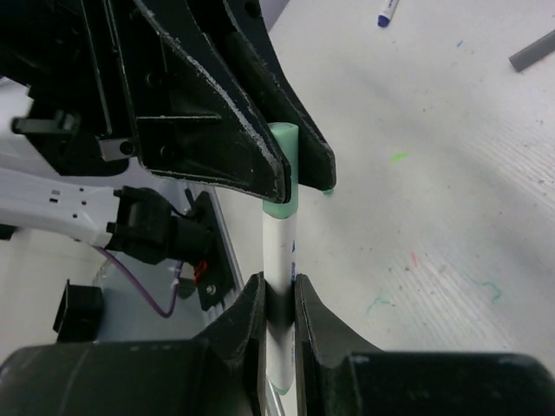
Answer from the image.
* **the surface at (284, 308) camera depth:** 13.3 cm.
* **the surface at (467, 159) camera depth:** 26.6 cm.
* **the surface at (448, 29) camera depth:** 31.0 cm.
* **the surface at (184, 101) camera depth:** 13.0 cm.
